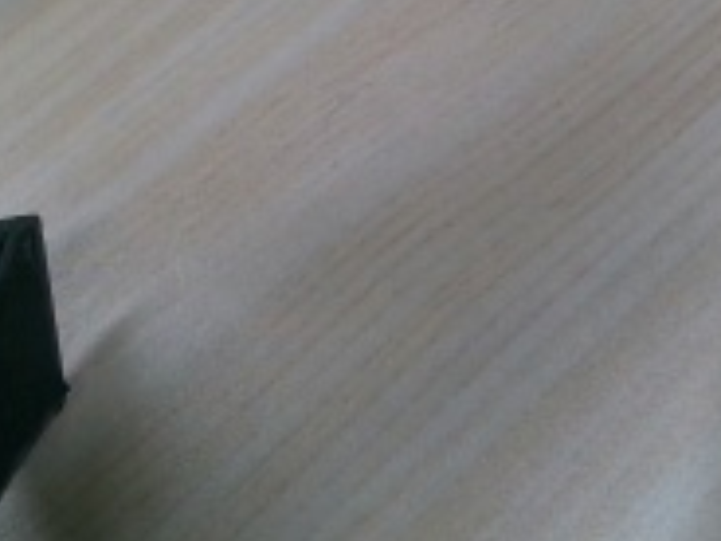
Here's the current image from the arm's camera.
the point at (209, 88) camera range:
11.7cm
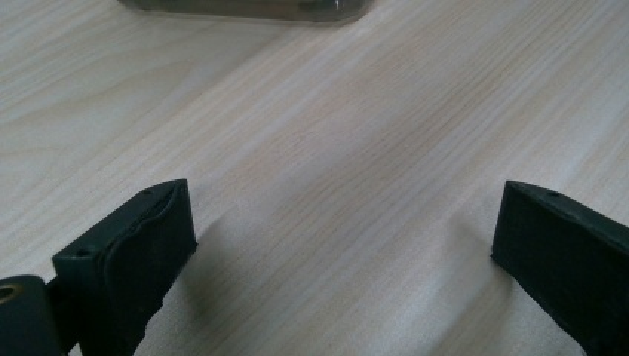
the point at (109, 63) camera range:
13.4cm
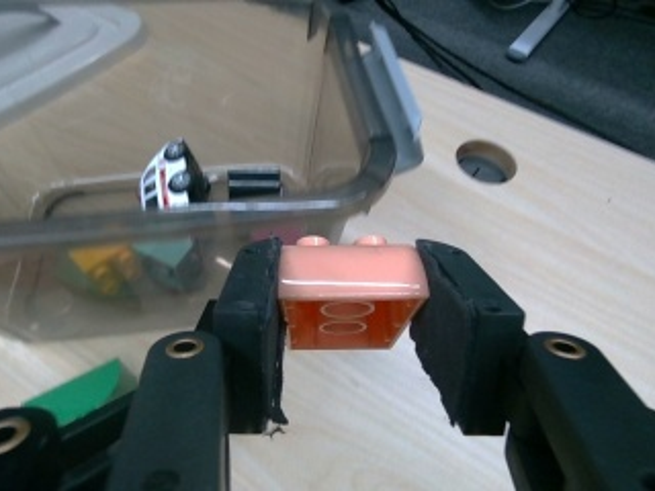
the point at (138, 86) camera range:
27.7cm
